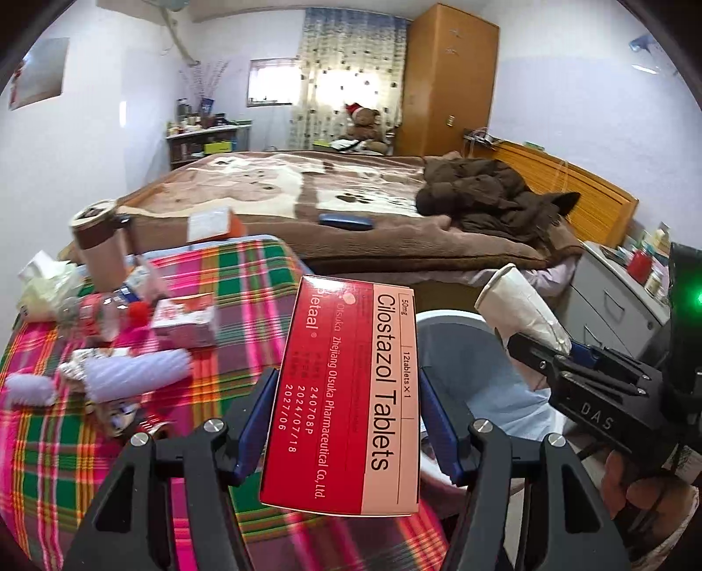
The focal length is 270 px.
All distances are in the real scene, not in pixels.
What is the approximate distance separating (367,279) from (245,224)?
32.7 centimetres

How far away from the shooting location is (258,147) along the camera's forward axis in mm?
2194

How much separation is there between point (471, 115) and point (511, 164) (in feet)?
1.98

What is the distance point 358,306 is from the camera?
12.7cm

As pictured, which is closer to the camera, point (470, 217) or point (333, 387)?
point (333, 387)

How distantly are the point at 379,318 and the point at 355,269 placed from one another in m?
0.48

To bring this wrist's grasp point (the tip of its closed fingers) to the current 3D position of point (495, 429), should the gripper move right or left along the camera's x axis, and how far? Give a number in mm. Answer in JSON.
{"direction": "right", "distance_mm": 48}

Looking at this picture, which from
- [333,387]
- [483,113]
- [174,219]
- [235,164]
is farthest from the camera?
[483,113]

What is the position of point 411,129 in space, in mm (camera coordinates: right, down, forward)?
(532, -1444, 1867)

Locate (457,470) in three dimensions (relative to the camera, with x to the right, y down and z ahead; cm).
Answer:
(3.2, 4.8, 6.3)

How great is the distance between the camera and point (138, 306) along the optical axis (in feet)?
0.79

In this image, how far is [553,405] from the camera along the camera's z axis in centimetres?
9.8

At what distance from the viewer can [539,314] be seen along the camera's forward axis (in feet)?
0.49

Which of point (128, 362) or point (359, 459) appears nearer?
point (359, 459)

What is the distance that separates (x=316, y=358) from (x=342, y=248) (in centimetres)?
50.1

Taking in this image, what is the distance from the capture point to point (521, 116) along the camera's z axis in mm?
1181

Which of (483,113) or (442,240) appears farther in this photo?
(483,113)

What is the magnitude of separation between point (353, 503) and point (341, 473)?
0.01m

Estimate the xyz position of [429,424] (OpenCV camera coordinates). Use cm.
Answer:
(3.1, 4.5, 9.2)

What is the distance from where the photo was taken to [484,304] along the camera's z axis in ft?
0.61

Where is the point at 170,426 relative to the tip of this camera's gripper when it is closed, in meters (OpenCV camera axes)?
(-0.138, 0.061, 0.031)

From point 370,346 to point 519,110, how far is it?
204.5 cm

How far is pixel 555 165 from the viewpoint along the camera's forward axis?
96.6cm

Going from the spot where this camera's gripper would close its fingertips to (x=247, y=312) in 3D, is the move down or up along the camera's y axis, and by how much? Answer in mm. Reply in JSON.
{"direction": "up", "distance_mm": 24}

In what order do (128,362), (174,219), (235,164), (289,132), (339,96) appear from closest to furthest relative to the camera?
(128,362), (174,219), (235,164), (339,96), (289,132)

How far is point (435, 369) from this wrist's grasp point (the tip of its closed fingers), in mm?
288

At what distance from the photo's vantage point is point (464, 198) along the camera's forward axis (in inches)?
29.90
